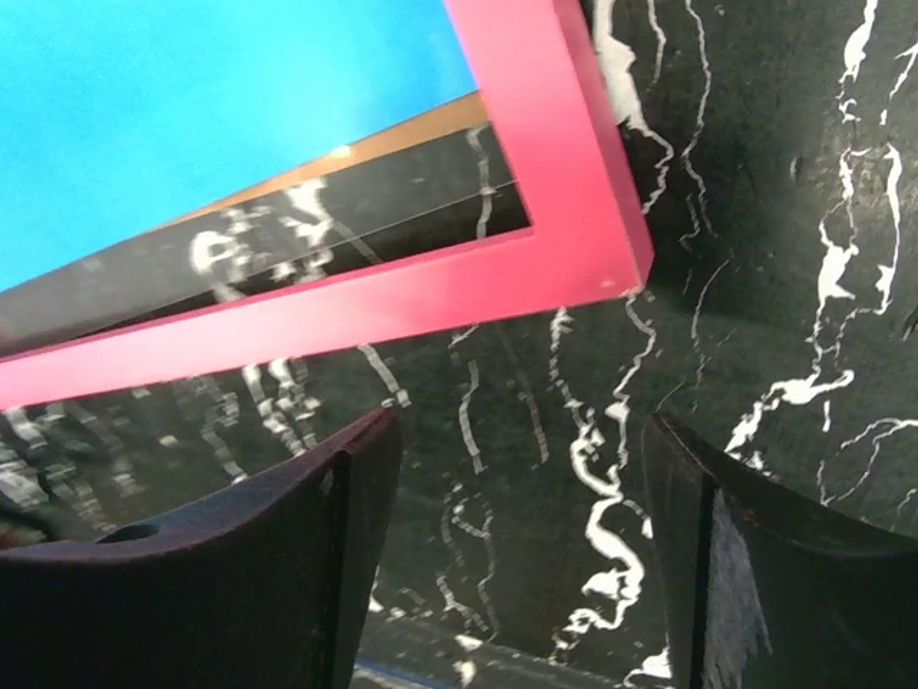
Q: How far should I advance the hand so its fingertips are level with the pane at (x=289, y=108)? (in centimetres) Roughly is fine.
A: 8 centimetres.
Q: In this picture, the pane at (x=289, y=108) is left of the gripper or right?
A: Left.
